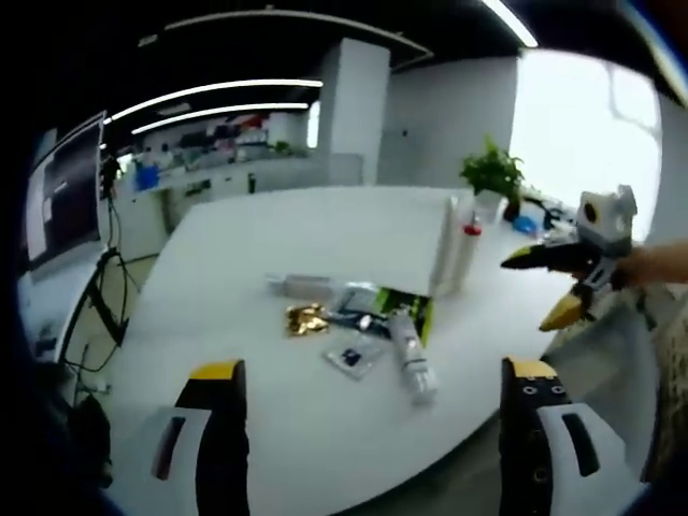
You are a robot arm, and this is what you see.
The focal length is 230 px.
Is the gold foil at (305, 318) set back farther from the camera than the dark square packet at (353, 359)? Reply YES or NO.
YES.
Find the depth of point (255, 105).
3.85 meters.
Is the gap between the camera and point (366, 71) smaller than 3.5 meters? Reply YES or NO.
YES.
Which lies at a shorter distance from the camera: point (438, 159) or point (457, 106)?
Point (457, 106).
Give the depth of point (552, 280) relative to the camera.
0.49 meters.
